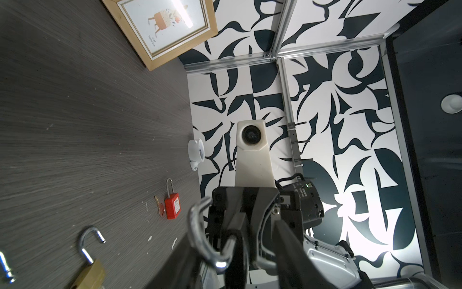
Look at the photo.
Prompt: Okay, so there's the red padlock located at [172, 202]. Is the brass padlock located at [90, 279] closer to the camera than that, or farther?
Response: closer

Prompt: To reach the red padlock located at [172, 202], does the brass padlock located at [90, 279] need to go left or right, judging by the image?
Response: right

